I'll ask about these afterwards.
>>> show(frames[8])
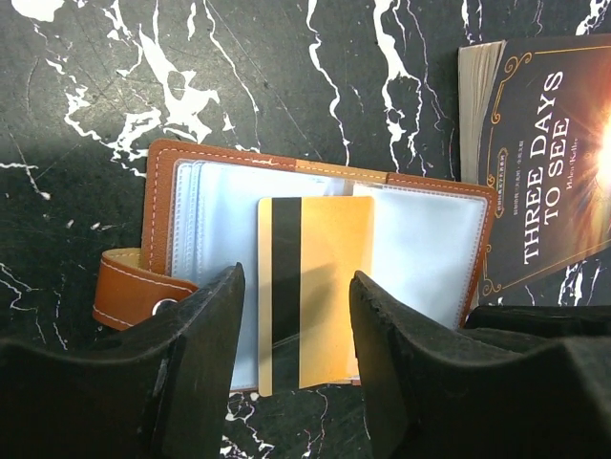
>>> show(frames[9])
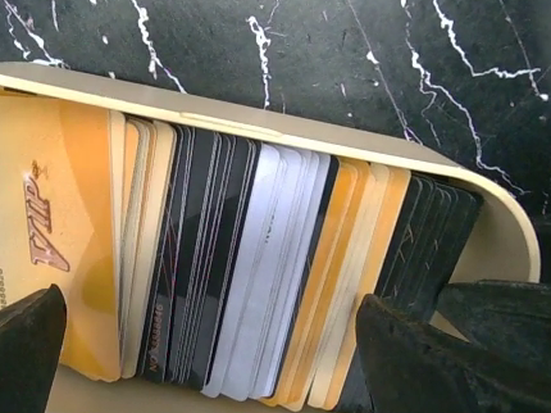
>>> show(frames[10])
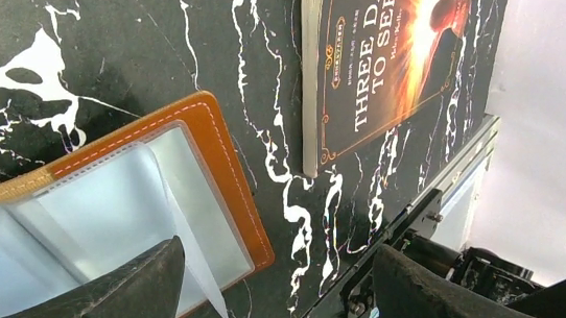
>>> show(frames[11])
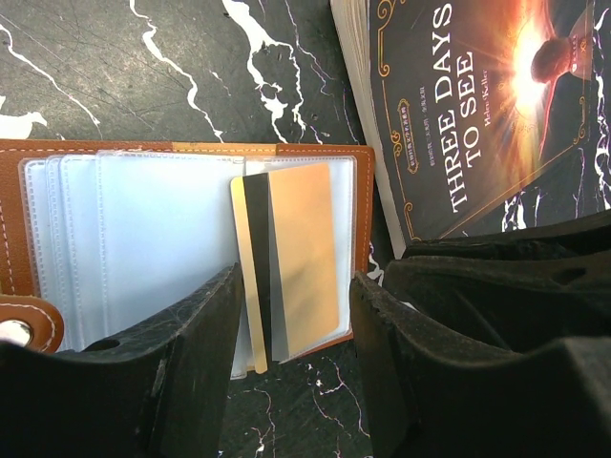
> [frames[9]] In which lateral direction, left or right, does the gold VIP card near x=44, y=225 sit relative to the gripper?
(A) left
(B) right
(A)
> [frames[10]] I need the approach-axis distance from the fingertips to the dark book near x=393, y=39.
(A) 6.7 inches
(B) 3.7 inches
(A)
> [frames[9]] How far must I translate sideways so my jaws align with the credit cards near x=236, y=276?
right 0.3 inches
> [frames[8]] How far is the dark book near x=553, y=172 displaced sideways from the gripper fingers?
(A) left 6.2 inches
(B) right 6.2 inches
(B)
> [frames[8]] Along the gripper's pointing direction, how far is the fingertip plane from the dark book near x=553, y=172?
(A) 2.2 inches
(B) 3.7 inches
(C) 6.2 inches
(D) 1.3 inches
(B)
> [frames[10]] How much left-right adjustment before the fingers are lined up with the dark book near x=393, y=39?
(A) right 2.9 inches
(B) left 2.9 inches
(A)
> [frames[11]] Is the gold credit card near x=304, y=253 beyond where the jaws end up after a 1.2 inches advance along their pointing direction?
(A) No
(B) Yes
(A)
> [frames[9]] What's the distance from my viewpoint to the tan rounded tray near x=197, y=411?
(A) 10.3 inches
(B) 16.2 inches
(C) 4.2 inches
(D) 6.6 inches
(D)
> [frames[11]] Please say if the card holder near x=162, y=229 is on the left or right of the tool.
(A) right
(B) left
(B)
